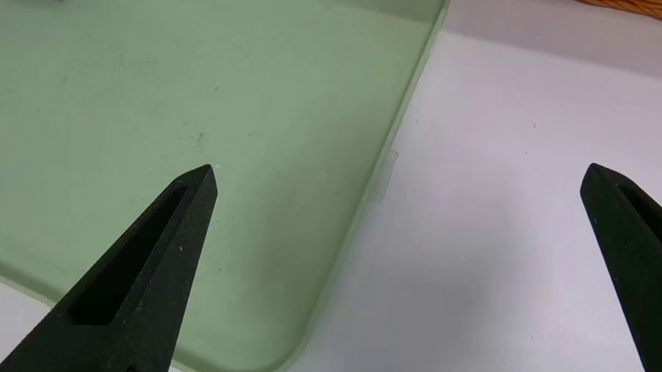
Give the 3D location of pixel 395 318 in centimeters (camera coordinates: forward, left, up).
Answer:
(22.4, -3.1, -6.3)

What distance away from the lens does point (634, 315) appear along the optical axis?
89mm

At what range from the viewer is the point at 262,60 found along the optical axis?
29.7cm

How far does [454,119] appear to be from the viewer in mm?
260

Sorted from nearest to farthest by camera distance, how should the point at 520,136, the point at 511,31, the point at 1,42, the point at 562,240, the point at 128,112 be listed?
the point at 562,240
the point at 520,136
the point at 511,31
the point at 128,112
the point at 1,42

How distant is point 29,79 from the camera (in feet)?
1.062

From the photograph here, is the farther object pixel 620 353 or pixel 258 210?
pixel 258 210

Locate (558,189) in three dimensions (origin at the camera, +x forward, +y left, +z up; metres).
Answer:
(0.234, -0.115, -0.002)

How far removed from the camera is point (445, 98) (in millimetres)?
266

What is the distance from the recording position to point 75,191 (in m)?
0.283

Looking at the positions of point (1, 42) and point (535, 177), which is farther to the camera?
point (1, 42)

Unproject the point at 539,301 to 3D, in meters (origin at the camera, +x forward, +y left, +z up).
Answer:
(0.215, -0.097, -0.054)

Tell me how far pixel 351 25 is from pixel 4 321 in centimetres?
25.7

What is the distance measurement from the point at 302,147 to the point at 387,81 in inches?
2.45

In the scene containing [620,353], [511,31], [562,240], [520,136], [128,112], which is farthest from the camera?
[128,112]

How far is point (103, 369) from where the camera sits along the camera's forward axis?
0.211 feet

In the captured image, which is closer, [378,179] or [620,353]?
[620,353]

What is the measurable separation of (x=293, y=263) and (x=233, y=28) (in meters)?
0.162

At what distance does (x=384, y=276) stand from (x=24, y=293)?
194mm

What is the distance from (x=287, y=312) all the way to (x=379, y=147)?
0.326 ft

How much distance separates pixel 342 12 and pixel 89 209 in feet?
0.624

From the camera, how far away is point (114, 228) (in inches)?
10.61

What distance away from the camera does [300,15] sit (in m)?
0.305
